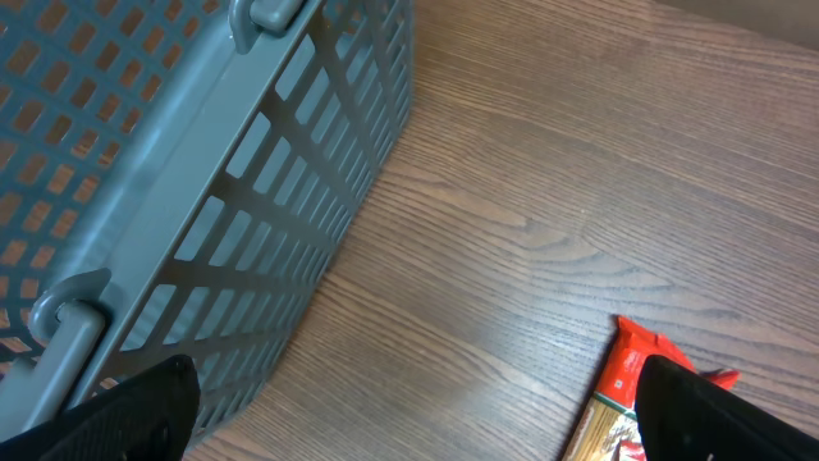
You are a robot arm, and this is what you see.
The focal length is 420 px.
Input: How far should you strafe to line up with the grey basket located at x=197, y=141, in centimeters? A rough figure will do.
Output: 7 cm to the left or so.
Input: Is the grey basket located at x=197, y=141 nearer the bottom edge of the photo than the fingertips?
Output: No.
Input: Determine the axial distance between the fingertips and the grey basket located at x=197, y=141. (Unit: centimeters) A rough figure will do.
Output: Approximately 6 cm.
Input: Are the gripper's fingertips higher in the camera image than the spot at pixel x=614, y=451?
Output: Yes.
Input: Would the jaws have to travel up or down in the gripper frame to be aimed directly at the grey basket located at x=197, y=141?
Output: You'd move up.
